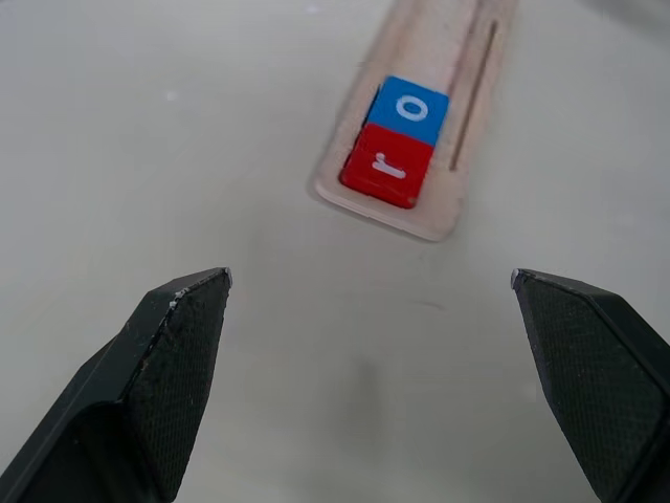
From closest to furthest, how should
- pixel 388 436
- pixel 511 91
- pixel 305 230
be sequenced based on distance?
pixel 388 436
pixel 305 230
pixel 511 91

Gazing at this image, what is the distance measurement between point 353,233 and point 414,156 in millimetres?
45

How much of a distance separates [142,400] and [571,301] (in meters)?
0.077

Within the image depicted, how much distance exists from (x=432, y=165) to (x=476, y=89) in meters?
0.051

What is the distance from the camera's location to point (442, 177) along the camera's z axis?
17.5 cm

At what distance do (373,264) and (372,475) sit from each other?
2.79 inches

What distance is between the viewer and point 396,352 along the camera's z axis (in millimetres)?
143

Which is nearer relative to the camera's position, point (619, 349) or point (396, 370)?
point (619, 349)

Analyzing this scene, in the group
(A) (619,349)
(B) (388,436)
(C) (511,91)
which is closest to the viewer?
(A) (619,349)

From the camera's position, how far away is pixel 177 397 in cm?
7.0

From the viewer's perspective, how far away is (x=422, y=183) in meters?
0.173

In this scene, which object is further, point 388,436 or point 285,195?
point 285,195

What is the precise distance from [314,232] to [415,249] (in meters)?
0.040

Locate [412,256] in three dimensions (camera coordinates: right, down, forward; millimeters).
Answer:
(30, 1, 161)

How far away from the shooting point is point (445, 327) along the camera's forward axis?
14.9cm

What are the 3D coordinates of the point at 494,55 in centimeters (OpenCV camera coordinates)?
(8.1, -10.1, 20.8)

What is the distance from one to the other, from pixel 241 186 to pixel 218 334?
8.2 centimetres

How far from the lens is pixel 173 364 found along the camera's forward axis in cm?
6.9

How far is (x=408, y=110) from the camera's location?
0.608 feet

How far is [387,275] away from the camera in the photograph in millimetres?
156

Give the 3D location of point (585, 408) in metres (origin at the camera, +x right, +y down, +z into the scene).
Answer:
(0.045, 0.028, 0.073)

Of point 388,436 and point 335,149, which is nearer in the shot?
point 388,436

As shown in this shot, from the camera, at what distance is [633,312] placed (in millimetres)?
71
